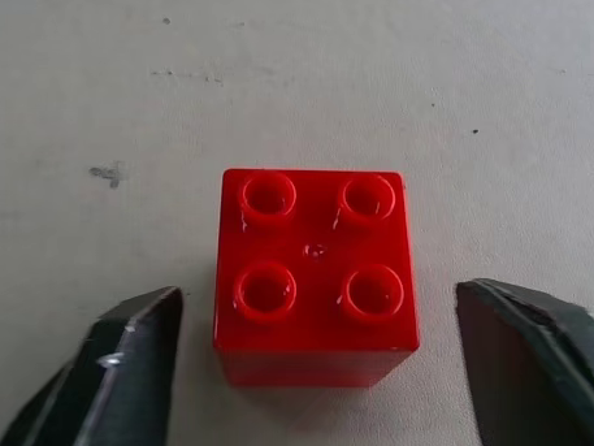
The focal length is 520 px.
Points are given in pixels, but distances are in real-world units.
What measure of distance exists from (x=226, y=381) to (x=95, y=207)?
0.050 m

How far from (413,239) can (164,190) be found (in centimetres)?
5.7

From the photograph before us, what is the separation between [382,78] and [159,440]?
3.93 inches

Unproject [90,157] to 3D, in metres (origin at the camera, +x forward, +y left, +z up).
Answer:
(0.118, 0.048, 0.015)

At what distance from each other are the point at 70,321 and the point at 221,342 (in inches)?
1.70

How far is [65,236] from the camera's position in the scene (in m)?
0.109

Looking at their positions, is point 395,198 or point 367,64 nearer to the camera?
point 395,198

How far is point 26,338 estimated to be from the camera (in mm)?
98

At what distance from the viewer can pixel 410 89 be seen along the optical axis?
0.132 metres

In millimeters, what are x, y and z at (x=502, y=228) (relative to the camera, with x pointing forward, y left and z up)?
(116, -46, -1)

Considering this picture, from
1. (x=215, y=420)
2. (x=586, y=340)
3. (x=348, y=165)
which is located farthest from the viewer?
(x=348, y=165)

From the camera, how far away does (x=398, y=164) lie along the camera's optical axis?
0.122m

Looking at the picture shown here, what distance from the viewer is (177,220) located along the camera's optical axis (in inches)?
4.40

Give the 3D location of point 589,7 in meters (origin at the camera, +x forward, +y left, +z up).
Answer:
(0.148, -0.083, 0.061)

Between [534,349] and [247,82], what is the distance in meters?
0.092

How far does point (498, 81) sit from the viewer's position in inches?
5.31

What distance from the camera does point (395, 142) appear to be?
12.5 centimetres

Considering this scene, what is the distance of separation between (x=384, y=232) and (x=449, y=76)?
71mm

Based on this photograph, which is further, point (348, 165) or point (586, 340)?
point (348, 165)

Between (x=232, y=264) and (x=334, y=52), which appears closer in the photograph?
(x=232, y=264)

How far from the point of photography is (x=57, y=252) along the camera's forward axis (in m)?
0.107

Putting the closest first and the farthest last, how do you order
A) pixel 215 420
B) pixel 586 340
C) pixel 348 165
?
pixel 586 340, pixel 215 420, pixel 348 165

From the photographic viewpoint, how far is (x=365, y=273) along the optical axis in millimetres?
78
